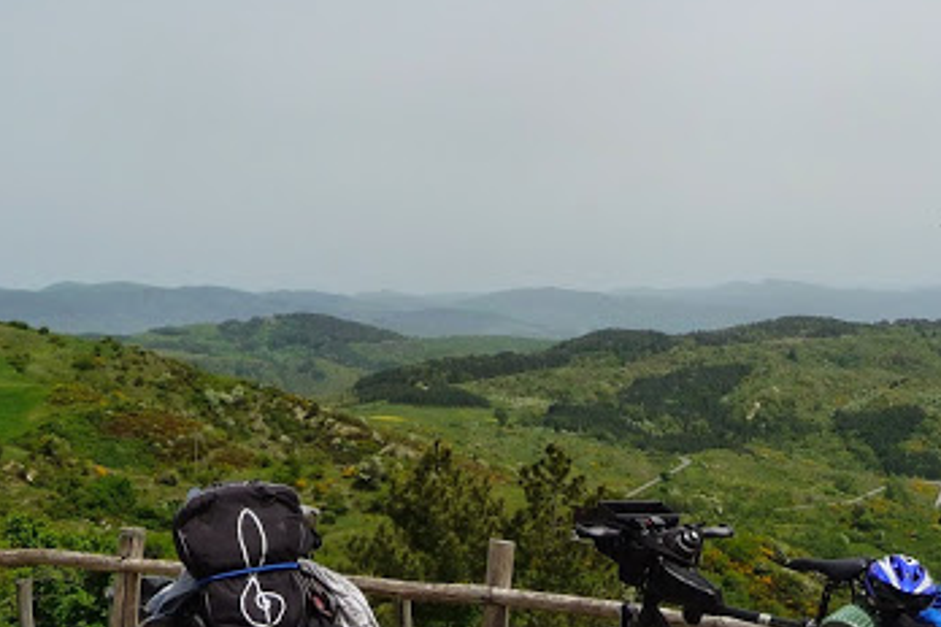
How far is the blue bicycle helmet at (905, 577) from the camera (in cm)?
562.5
